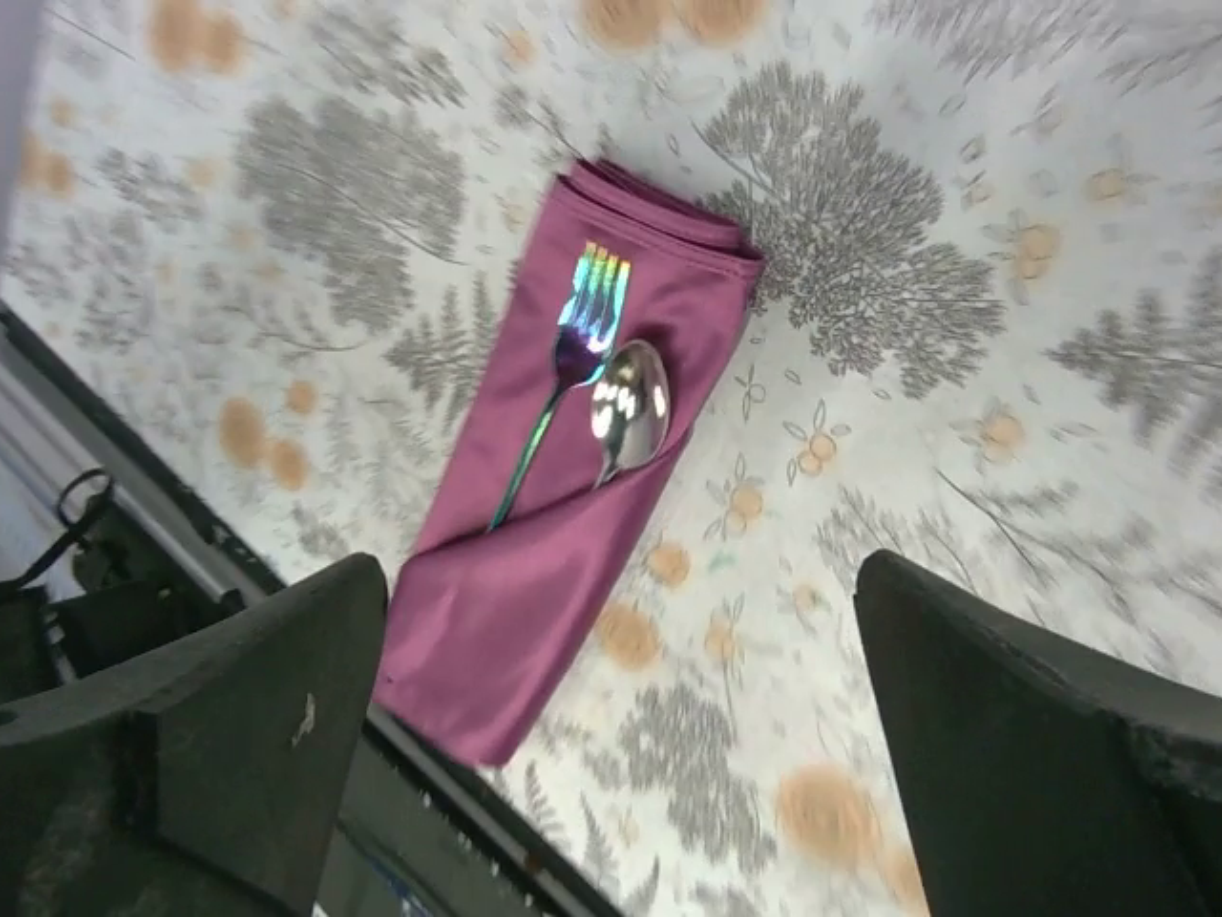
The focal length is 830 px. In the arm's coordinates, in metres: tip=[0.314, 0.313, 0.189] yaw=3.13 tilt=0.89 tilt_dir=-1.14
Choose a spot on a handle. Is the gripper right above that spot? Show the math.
Handle: at (547, 415)
Where the gripper would land: (847, 477)
Error right in the image ≈ -0.120 m
Error up in the image ≈ 0.021 m
Image right, in the arm's axes = (cos(yaw), sin(yaw)) = (cos(3.13), sin(3.13)) = (-1.000, 0.012)
Image up, in the arm's axes = (-sin(yaw), cos(yaw)) = (-0.012, -1.000)
Move = error right * image right + error up * image up = -0.120 * (-1.000, 0.012) + 0.021 * (-0.012, -1.000) = (0.120, -0.022) m
New position = tip + move = (0.314, 0.313) + (0.120, -0.022) = (0.434, 0.291) m
Length of the move = sqrt(0.120^2 + (-0.022)^2) = 0.122 m
Lined up (within 0.02 m)? 0.122 >= 0.02, so no
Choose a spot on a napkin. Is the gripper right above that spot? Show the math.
Napkin: at (501, 593)
Where the gripper would land: (847, 477)
Error right in the image ≈ -0.142 m
Error up in the image ≈ -0.056 m
Image right, in the arm's axes = (cos(yaw), sin(yaw)) = (cos(3.13), sin(3.13)) = (-1.000, 0.012)
Image up, in the arm's axes = (-sin(yaw), cos(yaw)) = (-0.012, -1.000)
Move = error right * image right + error up * image up = -0.142 * (-1.000, 0.012) + (-0.056) * (-0.012, -1.000) = (0.143, 0.054) m
New position = tip + move = (0.314, 0.313) + (0.143, 0.054) = (0.457, 0.367) m
Length of the move = sqrt(0.143^2 + 0.054^2) = 0.153 m
Lined up (within 0.02 m)? 0.153 >= 0.02, so no
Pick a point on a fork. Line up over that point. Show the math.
Fork: at (590, 314)
Where the gripper would land: (847, 477)
Error right in the image ≈ -0.095 m
Error up in the image ≈ 0.061 m
Image right, in the arm's axes = (cos(yaw), sin(yaw)) = (cos(3.13), sin(3.13)) = (-1.000, 0.012)
Image up, in the arm's axes = (-sin(yaw), cos(yaw)) = (-0.012, -1.000)
Move = error right * image right + error up * image up = -0.095 * (-1.000, 0.012) + 0.061 * (-0.012, -1.000) = (0.094, -0.062) m
New position = tip + move = (0.314, 0.313) + (0.094, -0.062) = (0.408, 0.251) m
Length of the move = sqrt(0.094^2 + (-0.062)^2) = 0.113 m
Lined up to begin with (within 0.02 m)? 0.113 >= 0.02, so no
